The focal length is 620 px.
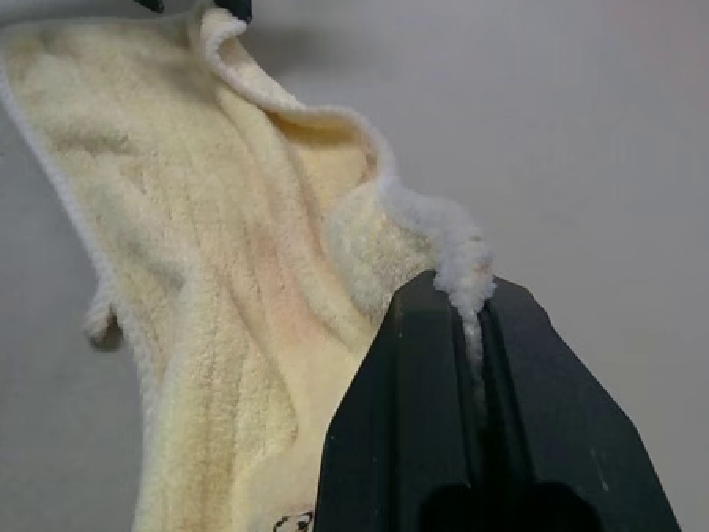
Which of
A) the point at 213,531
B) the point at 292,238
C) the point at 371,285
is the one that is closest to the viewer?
the point at 371,285

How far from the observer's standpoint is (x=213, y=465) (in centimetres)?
21.4

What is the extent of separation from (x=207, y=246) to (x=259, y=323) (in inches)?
1.83

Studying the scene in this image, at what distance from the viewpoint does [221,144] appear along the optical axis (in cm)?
34.0

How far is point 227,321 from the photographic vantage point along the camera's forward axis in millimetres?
246

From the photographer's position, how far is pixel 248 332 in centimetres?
25.3

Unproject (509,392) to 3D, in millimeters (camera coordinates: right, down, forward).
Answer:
(17, 14, 67)

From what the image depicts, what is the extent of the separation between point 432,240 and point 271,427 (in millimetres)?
150

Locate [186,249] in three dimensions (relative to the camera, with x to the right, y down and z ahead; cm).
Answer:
(-7.2, -0.7, 27.1)

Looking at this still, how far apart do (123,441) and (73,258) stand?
9.1 centimetres

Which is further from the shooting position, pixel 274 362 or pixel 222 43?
pixel 222 43

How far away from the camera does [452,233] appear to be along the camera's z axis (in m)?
0.09

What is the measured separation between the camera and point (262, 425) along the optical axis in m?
0.23

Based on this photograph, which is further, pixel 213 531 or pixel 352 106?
pixel 352 106

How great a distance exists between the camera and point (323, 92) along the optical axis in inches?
15.77

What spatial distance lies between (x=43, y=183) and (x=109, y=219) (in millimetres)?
57

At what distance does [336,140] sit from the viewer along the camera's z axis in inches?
14.16

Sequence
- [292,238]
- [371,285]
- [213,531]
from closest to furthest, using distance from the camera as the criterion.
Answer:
[371,285] → [213,531] → [292,238]

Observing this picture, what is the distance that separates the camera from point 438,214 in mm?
100

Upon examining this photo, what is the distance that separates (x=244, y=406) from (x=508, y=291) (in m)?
0.17

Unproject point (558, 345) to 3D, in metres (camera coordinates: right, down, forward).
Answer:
(0.024, 0.009, 0.071)

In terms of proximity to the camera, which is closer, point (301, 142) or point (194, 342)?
point (194, 342)

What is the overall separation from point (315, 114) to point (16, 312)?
0.599ft
